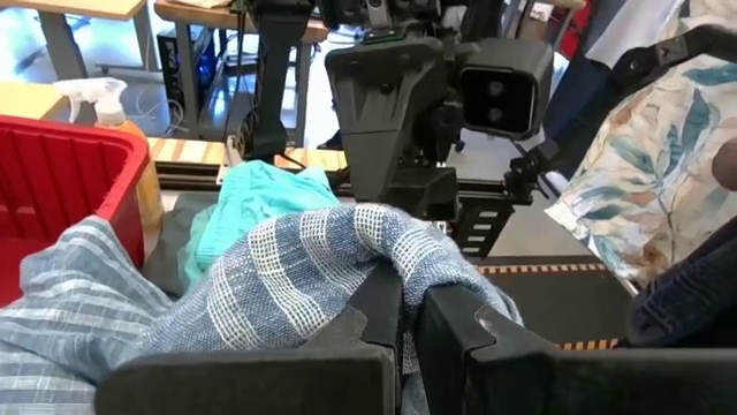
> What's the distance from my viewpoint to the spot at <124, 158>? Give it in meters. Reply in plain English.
The estimated depth of the spot at <124, 158> from the camera is 0.493 meters.
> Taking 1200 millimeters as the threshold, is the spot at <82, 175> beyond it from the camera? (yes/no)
No.
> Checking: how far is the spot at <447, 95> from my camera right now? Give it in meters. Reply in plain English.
In camera coordinates, the spot at <447, 95> has a depth of 0.200 meters.
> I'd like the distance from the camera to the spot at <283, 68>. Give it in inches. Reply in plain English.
The range from the camera to the spot at <283, 68> is 23.2 inches.
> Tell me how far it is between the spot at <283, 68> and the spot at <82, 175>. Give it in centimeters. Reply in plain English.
In the real scene, the spot at <283, 68> and the spot at <82, 175> are separated by 32.7 centimeters, point to point.
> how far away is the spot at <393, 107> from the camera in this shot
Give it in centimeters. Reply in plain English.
From the lens, the spot at <393, 107> is about 18.6 centimeters away.
